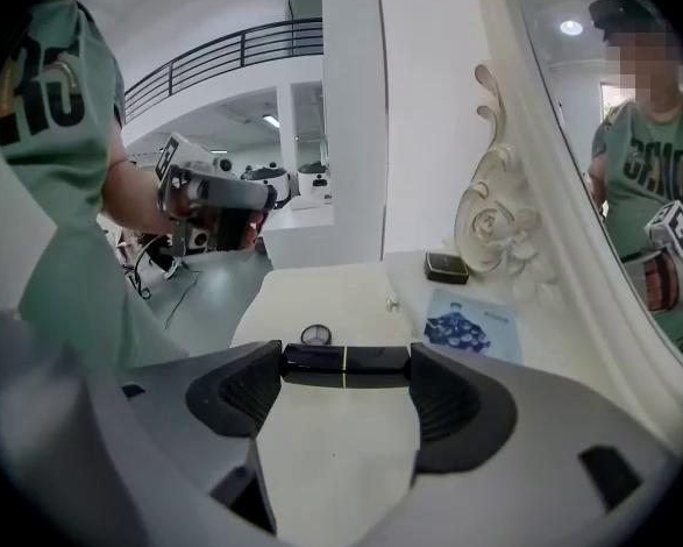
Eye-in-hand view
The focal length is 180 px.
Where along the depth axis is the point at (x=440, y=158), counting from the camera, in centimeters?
Approx. 33 cm.
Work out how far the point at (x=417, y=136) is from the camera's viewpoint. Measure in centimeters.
Approx. 40 cm.
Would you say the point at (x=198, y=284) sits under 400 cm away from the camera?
Yes.
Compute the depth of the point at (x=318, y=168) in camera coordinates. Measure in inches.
Approx. 74 in.
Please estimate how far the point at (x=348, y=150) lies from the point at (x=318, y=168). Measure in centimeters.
Approx. 146 cm.
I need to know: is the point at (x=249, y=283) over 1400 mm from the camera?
Yes.
